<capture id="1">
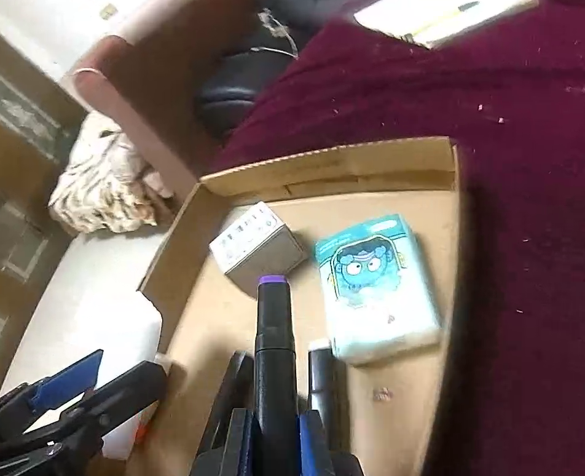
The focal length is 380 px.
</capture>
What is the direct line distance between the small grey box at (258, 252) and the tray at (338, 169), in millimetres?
Approx. 80 millimetres.
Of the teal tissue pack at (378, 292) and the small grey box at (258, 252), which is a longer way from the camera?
The small grey box.
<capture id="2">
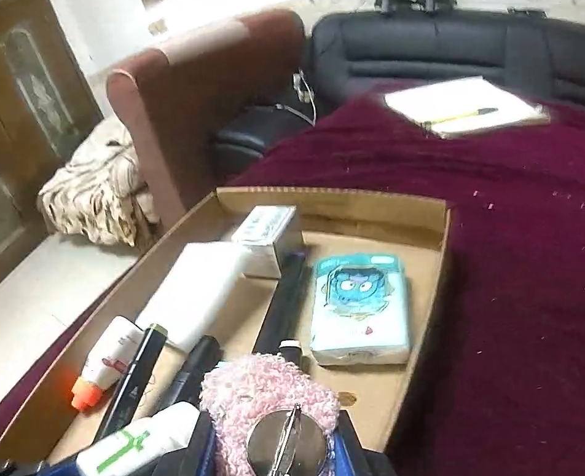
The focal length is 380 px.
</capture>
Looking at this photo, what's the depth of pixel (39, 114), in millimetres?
Approx. 2416 millimetres.
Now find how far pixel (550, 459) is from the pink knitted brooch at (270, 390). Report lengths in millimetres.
Approx. 148 millimetres.
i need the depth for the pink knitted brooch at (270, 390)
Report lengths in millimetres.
Approx. 104 millimetres.
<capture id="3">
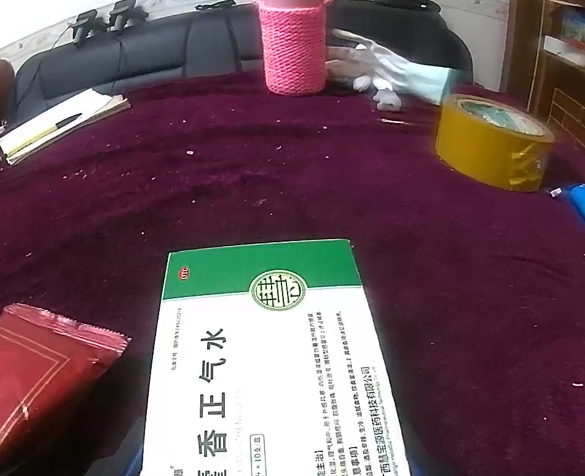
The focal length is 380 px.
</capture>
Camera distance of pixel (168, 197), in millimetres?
Approx. 272 millimetres.
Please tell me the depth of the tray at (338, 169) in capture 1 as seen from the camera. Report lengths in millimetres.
Approx. 249 millimetres.
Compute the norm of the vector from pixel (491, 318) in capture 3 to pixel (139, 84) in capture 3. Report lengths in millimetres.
Approx. 1443 millimetres.
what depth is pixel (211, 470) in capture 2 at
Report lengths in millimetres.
Approx. 84 millimetres.
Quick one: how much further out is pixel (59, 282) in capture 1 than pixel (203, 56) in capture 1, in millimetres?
Approx. 1103 millimetres.
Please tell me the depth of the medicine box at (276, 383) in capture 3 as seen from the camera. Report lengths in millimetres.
Approx. 96 millimetres.
